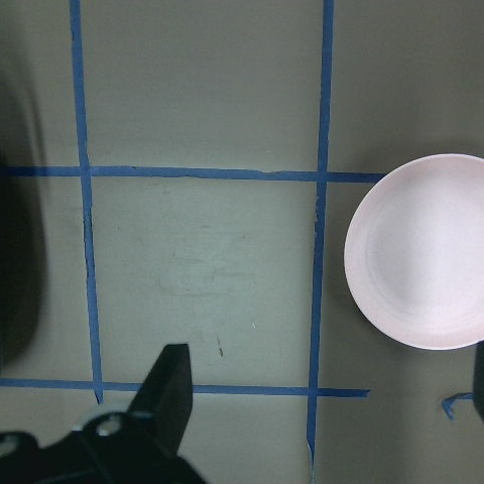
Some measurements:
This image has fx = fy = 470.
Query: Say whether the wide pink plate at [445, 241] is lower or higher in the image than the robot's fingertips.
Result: higher
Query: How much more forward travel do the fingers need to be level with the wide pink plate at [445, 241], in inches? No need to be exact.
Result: 13 inches
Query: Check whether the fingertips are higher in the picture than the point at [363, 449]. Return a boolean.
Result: true
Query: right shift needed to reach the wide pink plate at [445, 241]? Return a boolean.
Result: true
